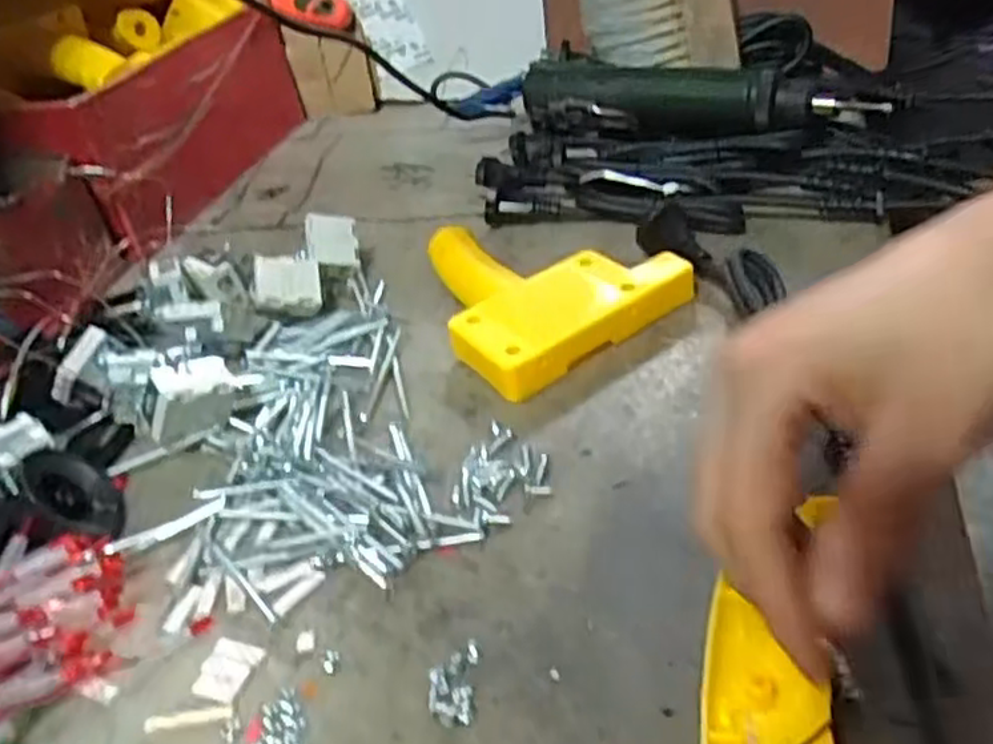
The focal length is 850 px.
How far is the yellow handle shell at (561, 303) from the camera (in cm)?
49.1
